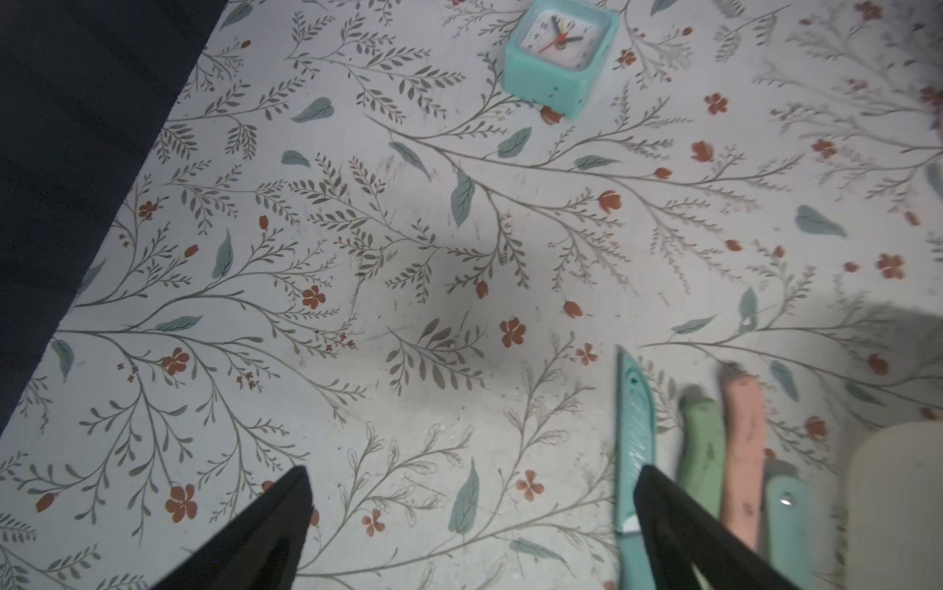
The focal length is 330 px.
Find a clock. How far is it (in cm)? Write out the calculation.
Position in the image: (565, 31)
Edge pixels: (512, 32), (601, 68)
Size in the image = √((601 - 512)² + (68 - 32)²) = 96 px
Physical size ≈ 6.3 cm
Distance from the camera = focal length · physical size / size in the image = 330 · 6.3 / 96 = 21.7 cm
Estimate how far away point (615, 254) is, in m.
0.21
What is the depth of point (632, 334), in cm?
19.8
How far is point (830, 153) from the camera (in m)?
0.22
